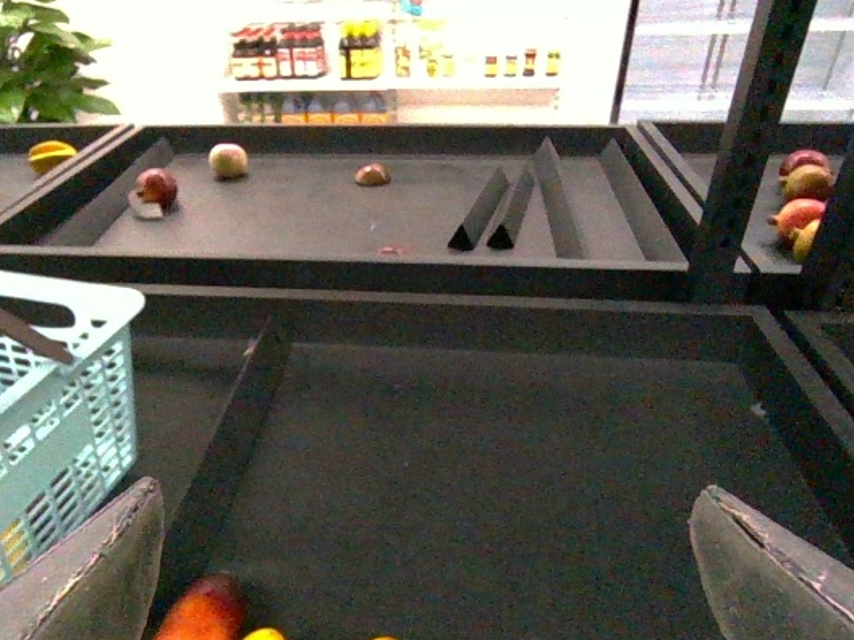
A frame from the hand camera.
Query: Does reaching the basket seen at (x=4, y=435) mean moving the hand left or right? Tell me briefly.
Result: Looks like left.
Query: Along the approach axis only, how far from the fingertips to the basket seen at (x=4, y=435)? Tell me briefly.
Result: About 10.9 inches along the axis.
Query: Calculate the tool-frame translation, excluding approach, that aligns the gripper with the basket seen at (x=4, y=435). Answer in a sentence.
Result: You'd move 10.3 inches to the left and 7.6 inches down.
